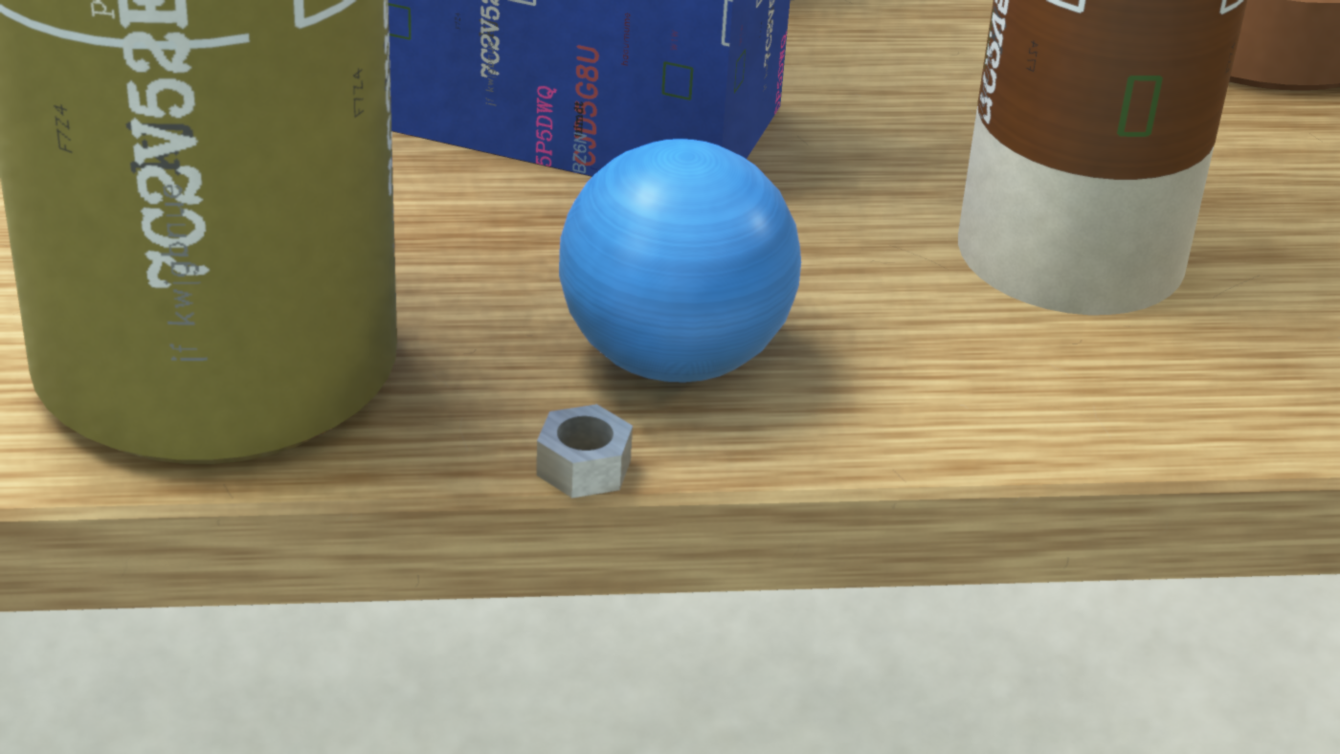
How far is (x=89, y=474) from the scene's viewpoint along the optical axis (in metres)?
0.489

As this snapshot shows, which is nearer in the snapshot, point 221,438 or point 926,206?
point 221,438

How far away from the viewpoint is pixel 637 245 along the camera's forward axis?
0.491 m

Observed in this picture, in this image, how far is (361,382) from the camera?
49.9cm

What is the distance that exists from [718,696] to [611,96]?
1157 millimetres

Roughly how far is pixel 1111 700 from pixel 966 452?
1254 millimetres

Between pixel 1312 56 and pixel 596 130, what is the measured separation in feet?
0.719

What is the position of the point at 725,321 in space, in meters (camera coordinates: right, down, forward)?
(0.012, -0.012, 0.496)

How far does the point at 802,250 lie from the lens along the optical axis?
57.7cm

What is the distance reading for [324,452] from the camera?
1.638ft

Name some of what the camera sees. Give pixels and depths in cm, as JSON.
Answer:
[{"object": "ball", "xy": [680, 260], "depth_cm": 49.0}]

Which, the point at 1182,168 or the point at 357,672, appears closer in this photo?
the point at 1182,168

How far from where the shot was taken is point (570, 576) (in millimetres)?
503

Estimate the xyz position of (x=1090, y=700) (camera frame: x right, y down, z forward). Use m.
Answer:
(0.326, 0.251, 1.712)

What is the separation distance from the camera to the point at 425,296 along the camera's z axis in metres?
0.551

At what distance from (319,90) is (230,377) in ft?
0.224

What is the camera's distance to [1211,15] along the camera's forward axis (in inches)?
20.27

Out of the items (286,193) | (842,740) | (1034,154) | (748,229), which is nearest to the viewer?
(286,193)
